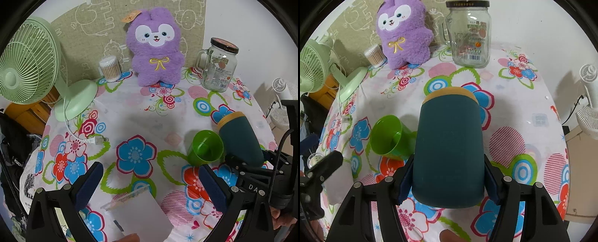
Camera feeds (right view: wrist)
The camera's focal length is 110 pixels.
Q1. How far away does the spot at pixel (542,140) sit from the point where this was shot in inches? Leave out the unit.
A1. 5.0

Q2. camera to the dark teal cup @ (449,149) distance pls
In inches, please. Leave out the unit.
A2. 3.2

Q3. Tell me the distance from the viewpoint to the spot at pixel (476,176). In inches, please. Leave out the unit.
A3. 3.1

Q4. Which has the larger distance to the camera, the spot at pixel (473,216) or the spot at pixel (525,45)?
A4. spot at pixel (525,45)

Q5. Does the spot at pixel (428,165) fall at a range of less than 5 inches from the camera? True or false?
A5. true

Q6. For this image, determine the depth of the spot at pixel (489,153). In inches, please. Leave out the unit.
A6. 5.4

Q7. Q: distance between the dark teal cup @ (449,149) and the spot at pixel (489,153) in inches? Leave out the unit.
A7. 3.1

